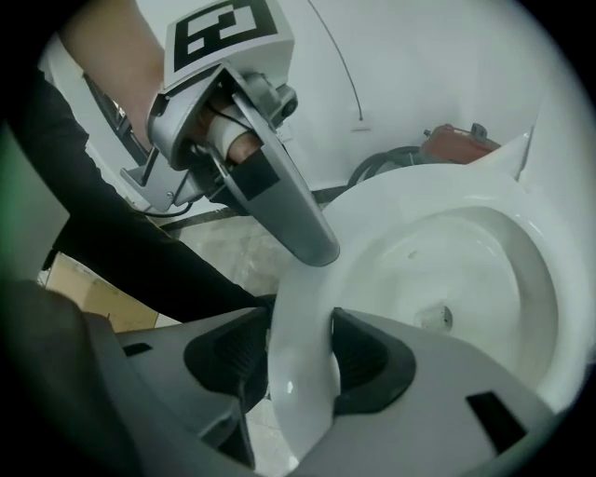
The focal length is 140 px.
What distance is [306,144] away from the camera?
545 millimetres

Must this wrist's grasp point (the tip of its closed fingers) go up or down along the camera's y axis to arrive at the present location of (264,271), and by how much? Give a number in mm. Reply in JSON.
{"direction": "down", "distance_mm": 86}

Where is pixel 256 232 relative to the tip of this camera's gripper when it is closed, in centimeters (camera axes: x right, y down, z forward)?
(-22.8, -9.6, 65.3)

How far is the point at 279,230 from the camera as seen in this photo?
0.074 meters

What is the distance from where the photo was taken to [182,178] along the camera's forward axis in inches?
2.97

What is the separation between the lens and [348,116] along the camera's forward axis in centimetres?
43.3

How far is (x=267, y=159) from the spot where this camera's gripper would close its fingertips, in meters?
0.102

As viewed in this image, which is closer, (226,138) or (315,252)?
(226,138)

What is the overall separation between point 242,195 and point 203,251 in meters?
0.936

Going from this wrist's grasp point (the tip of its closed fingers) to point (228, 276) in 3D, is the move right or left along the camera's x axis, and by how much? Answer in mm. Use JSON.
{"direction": "left", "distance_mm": 339}

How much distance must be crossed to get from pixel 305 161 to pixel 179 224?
46.18 inches

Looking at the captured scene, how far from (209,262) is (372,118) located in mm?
1060

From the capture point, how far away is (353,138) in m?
0.499

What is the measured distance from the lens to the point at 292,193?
0.063 meters

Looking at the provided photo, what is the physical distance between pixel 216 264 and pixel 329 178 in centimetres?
75.3

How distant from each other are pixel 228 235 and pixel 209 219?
0.309 metres

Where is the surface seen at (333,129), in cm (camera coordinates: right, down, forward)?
(14.4, -45.5, 48.3)

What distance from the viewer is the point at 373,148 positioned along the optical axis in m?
0.520

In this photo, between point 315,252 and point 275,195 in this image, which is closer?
point 275,195

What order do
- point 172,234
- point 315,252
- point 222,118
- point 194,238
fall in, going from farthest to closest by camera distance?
point 172,234, point 194,238, point 315,252, point 222,118

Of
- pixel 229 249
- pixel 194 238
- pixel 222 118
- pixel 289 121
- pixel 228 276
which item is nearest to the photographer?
pixel 222 118

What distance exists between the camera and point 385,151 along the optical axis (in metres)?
0.522

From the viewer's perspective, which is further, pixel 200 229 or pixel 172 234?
pixel 172 234

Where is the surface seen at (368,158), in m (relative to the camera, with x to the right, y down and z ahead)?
(0.306, -0.360, 0.534)

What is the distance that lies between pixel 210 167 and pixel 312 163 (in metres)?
0.616

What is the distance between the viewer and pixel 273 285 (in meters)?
0.560

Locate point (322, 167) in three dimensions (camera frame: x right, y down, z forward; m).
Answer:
(0.114, -0.350, 0.624)
